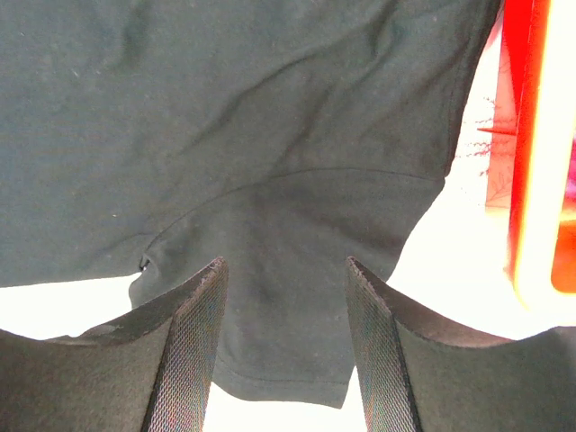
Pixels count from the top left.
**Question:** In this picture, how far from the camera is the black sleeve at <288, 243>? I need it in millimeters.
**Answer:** around 230 millimeters

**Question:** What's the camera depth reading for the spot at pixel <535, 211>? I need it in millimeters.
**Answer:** around 131 millimeters

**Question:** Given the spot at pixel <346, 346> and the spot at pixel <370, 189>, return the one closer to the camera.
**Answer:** the spot at pixel <370, 189>

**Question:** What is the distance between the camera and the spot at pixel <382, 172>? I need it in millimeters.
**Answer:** around 210 millimeters

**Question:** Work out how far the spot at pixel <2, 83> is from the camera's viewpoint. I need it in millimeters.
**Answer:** around 218 millimeters

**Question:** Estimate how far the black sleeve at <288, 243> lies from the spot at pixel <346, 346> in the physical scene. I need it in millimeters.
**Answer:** around 87 millimeters

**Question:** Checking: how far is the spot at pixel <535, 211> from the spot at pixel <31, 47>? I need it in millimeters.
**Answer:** around 277 millimeters

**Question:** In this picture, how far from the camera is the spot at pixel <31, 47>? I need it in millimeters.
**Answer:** around 210 millimeters

